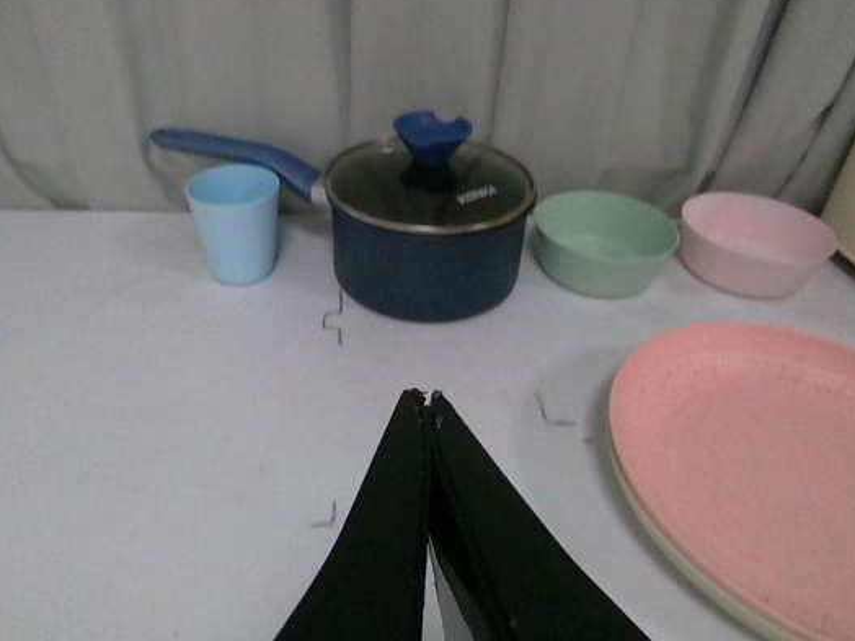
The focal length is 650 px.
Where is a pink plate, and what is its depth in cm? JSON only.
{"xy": [739, 421], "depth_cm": 41.2}
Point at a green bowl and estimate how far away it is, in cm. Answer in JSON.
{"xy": [606, 242], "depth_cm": 60.2}
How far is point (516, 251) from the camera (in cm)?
51.6
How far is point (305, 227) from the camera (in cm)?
64.0
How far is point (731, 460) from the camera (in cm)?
38.6
